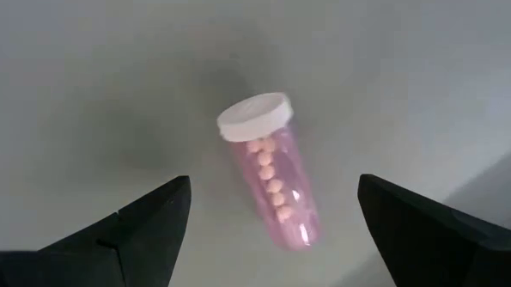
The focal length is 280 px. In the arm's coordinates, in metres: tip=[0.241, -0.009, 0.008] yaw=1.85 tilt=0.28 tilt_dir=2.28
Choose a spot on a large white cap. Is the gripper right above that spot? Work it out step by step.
Large white cap: at (261, 113)
Where the gripper would land: (278, 186)
Error right in the picture ~ -0.012 m
Error up in the picture ~ 0.032 m
Picture right, in the arm's axes = (cos(yaw), sin(yaw)) = (cos(1.85), sin(1.85)) = (-0.276, 0.961)
Picture up, in the arm's axes = (-sin(yaw), cos(yaw)) = (-0.961, -0.276)
Move = error right * picture right + error up * picture up = -0.012 * (-0.276, 0.961) + 0.032 * (-0.961, -0.276) = (-0.027, -0.020) m
Target = tip + move = (0.241, -0.009) + (-0.027, -0.020) = (0.214, -0.029) m
Length of the move = sqrt((-0.027)**2 + (-0.020)**2) = 0.034 m
Lined up (within 0.02 m)? 0.034 >= 0.02, so no
